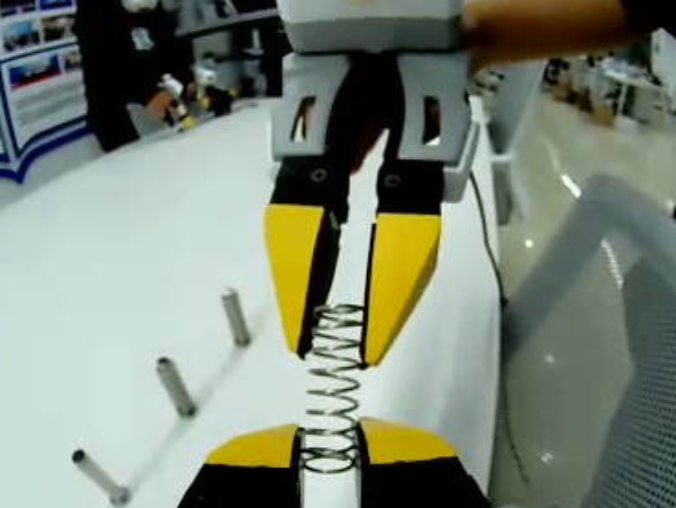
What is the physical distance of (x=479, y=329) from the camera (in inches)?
13.28

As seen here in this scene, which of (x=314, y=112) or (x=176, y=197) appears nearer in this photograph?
(x=314, y=112)

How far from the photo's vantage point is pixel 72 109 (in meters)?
1.93

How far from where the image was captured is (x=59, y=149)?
1905 millimetres

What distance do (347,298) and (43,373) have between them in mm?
332

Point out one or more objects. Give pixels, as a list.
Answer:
- spring (332, 375)

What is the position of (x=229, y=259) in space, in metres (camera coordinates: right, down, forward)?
(-0.136, 0.007, 0.475)

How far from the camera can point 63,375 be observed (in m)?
0.30

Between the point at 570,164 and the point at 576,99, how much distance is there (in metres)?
2.71

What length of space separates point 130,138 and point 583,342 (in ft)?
5.17

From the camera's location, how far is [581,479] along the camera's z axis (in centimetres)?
19.0

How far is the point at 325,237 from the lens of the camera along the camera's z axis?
0.412ft

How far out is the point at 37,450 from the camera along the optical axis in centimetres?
22.2

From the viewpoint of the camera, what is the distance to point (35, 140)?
1718 mm

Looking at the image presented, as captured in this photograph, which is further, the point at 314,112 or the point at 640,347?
the point at 640,347

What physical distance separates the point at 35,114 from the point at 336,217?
248.8 centimetres

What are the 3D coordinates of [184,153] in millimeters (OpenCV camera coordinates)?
(-422, -277, 984)

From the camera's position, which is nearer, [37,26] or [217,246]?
[217,246]
